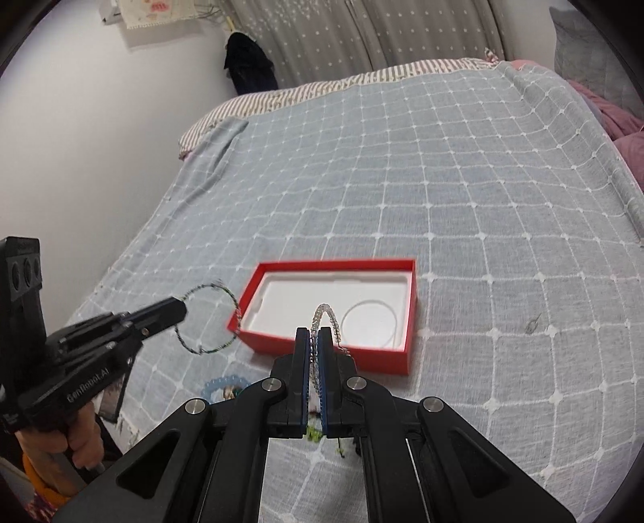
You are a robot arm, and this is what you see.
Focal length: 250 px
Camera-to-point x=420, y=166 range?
roughly 44.1 centimetres
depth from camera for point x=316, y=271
roughly 27.8 centimetres
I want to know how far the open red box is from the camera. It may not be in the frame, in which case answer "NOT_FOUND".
roughly 19.5 centimetres
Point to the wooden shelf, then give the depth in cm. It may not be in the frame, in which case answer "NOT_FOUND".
NOT_FOUND
